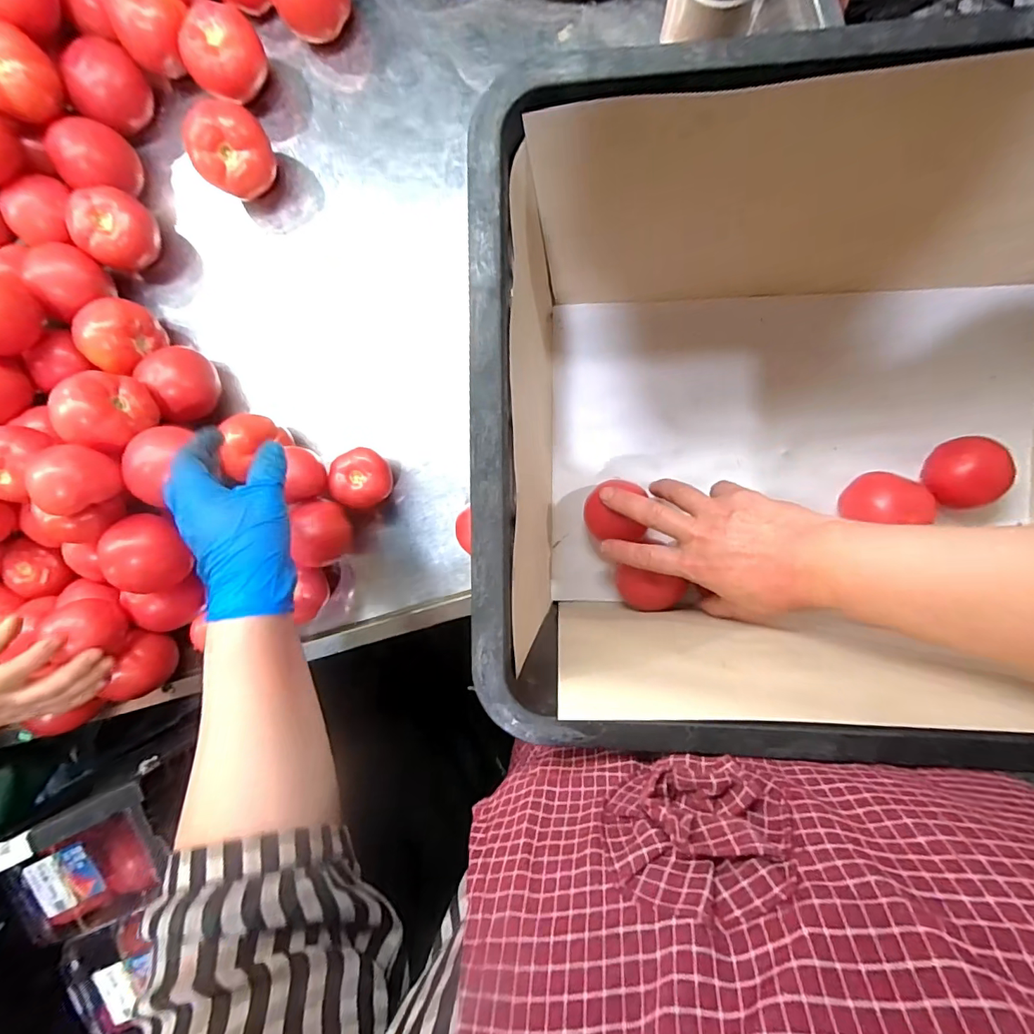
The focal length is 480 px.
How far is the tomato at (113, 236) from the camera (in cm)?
50.2
